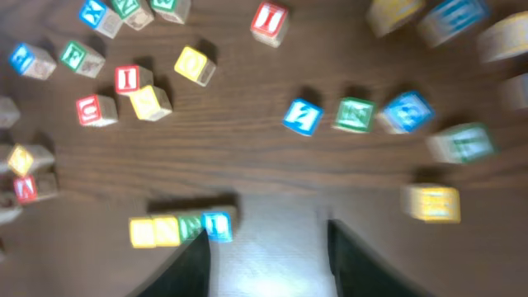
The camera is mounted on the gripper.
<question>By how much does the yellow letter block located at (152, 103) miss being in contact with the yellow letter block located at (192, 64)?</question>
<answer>3 centimeters.</answer>
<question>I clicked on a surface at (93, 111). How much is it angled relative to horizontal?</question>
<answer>2°.</answer>
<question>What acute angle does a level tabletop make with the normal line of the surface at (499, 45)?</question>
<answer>5°.</answer>
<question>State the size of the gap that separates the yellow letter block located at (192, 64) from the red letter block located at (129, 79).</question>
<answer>4 centimeters.</answer>
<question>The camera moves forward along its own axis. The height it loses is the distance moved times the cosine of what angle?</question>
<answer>10°.</answer>
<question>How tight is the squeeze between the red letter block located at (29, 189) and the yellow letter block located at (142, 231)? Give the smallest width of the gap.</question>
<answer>13 centimeters.</answer>
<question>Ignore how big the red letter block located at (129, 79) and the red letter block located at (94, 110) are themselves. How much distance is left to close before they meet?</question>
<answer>2 centimeters.</answer>
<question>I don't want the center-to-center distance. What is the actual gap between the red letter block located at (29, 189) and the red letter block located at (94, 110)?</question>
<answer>10 centimeters.</answer>
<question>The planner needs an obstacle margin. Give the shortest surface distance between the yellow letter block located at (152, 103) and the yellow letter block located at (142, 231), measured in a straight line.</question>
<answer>11 centimeters.</answer>
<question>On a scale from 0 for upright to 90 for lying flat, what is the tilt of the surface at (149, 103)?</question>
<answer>88°.</answer>
